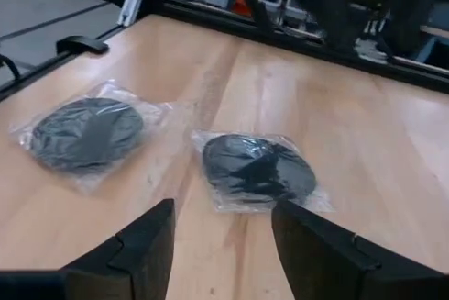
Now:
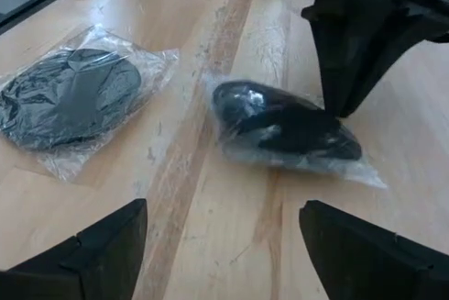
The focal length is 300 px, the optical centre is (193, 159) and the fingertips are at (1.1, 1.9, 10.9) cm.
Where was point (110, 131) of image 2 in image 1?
[120, 160]
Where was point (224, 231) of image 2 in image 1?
[203, 237]
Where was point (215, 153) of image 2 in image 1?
[199, 181]
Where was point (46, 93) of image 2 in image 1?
[72, 129]
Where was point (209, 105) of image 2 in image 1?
[196, 146]
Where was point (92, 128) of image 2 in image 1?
[106, 157]
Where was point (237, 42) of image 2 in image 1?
[220, 98]
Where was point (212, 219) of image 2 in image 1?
[194, 227]
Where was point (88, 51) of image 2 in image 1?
[104, 100]
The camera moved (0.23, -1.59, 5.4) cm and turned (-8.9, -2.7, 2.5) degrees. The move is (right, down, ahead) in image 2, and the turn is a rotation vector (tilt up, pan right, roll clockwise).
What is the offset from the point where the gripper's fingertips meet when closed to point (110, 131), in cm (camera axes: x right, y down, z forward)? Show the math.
In image 1: (120, 160)
Lens distortion: small
Without the rotation = (120, 160) rotated by (8.9, 2.7, -2.5) degrees = (133, 116)
Parallax in x = 133 - 110 = 23 px
Pixels from centre = 133 - 193 = -60 px
Depth = (focal length * move right - pixels from centre * move ahead) / parallax = (300 * 0.23 - (-60) * 5.4) / 23 = (69 - (-324)) / 23 = 393 / 23 = 17.1 cm
Right of the camera = (x - centre x) * depth / focal length = (110 - 193) * 17.1 / 300 = -4.7 cm
Down from the camera = (y - centre y) * depth / focal length = (131 - 159) * 17.1 / 300 = -1.6 cm
Offset = (right, down, depth) - fingertips = (-4.7, -1.6, 17.1) - (1.1, 1.9, 10.9) = (-5.8, -3.5, 6.2) cm
Between the fingers? no
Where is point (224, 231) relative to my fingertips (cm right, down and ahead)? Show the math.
In image 1: (203, 237)
Lens distortion: small
Without the rotation = (203, 237) rotated by (8.9, 2.7, -2.5) degrees = (219, 188)
Parallax in y = 188 - 231 = -43 px
Pixels from centre = 188 - 159 = 29 px
Depth = (focal length * move down - pixels from centre * move ahead) / parallax = (300 * (-1.59) - 29 * 5.4) / (-43) = (-477 - 156.6) / (-43) = -633.6 / (-43) = 14.7 cm
Right of the camera = (x - centre x) * depth / focal length = (224 - 193) * 14.7 / 300 = 1.5 cm
Down from the camera = (y - centre y) * depth / focal length = (231 - 159) * 14.7 / 300 = 3.5 cm
Offset = (right, down, depth) - fingertips = (1.5, 3.5, 14.7) - (1.1, 1.9, 10.9) = (0.4, 1.6, 3.8) cm
Between the fingers? no
